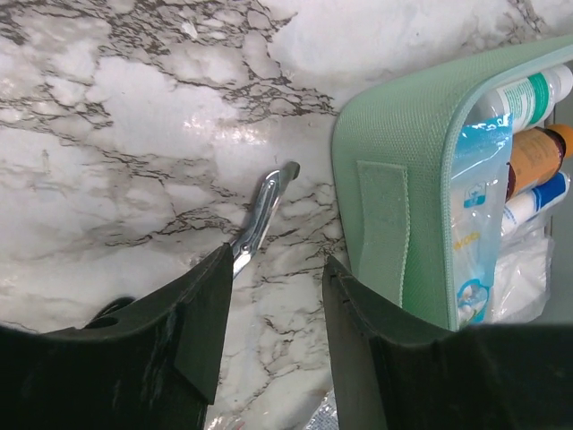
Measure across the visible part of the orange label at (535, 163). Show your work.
True span ≈ 3.7 cm
Endpoints: (532, 129), (538, 183)
Apparent span = √((538 - 532)² + (183 - 129)²) = 54 px
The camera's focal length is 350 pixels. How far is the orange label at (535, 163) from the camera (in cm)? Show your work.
Distance from the camera = focal length × true span / apparent span = 350 × 3.7 / 54 = 24.0 cm
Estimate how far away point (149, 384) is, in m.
0.063
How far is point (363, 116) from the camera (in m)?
0.187
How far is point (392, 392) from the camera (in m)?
0.055
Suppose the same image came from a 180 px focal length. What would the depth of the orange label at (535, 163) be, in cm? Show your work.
Distance from the camera = focal length × true span / apparent span = 180 × 3.7 / 54 = 12.3 cm
